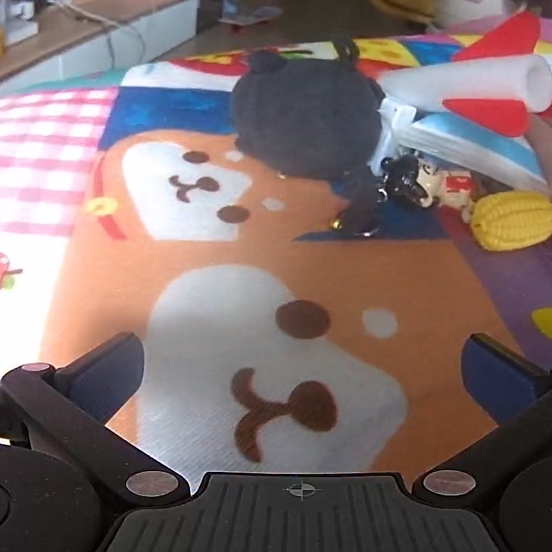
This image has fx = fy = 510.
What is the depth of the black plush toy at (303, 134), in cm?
29.7
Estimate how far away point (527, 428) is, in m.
0.072
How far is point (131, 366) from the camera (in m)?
0.121
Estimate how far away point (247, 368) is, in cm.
18.2
